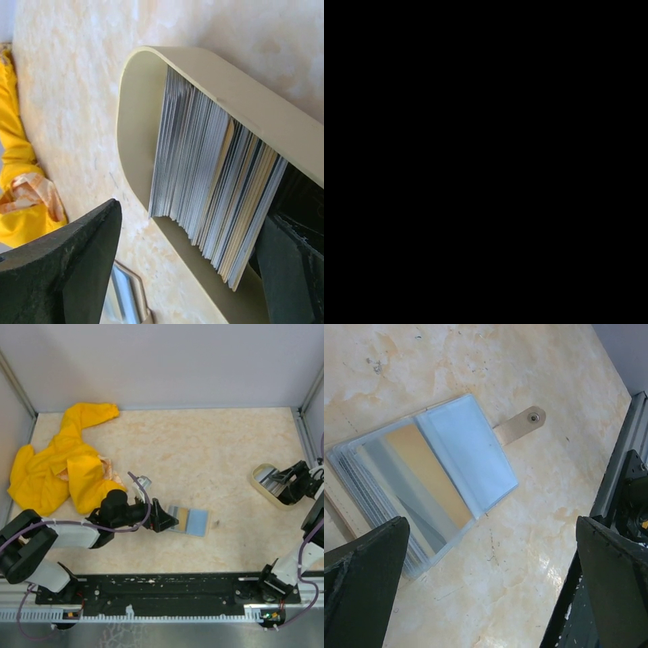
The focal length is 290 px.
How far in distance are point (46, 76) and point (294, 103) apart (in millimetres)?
459

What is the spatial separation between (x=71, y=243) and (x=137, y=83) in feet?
0.381

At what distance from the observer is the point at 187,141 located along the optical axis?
14.4 centimetres

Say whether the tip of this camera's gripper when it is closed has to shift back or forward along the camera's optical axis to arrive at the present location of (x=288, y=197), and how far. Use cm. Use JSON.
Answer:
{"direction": "back", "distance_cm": 2.1}

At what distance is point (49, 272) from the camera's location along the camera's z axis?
0.254 feet

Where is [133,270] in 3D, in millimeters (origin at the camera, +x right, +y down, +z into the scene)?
(-35, 138, 374)

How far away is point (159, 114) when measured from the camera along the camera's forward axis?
205 millimetres

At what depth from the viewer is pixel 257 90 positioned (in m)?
0.126

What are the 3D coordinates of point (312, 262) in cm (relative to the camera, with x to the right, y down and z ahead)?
(4.1, 2.7, 7.4)

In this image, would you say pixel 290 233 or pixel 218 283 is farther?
pixel 218 283

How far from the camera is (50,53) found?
0.449m

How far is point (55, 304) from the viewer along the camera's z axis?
81mm

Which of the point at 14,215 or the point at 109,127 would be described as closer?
the point at 109,127

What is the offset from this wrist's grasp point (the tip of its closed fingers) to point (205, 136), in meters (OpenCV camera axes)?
(0.007, -0.033, -0.017)

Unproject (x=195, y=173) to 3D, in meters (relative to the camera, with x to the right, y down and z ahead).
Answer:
(0.017, 0.006, 0.144)

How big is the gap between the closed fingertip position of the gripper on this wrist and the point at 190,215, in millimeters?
13

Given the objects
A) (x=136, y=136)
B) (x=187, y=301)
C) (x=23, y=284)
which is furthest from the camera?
(x=187, y=301)

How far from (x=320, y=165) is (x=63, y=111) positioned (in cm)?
43.4

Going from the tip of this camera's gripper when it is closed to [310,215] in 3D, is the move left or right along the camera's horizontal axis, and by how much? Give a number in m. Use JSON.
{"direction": "right", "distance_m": 0.054}

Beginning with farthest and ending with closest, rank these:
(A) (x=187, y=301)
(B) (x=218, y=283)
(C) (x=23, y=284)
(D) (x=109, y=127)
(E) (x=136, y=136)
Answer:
(D) (x=109, y=127)
(A) (x=187, y=301)
(E) (x=136, y=136)
(B) (x=218, y=283)
(C) (x=23, y=284)

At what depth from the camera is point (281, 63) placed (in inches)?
5.28

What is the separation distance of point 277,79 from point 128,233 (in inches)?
10.67

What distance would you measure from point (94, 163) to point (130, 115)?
8.57 inches

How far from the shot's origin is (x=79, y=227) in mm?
105

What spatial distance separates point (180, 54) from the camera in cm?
14.4

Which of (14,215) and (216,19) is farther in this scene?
(14,215)

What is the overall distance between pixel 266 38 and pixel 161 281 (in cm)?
25.9
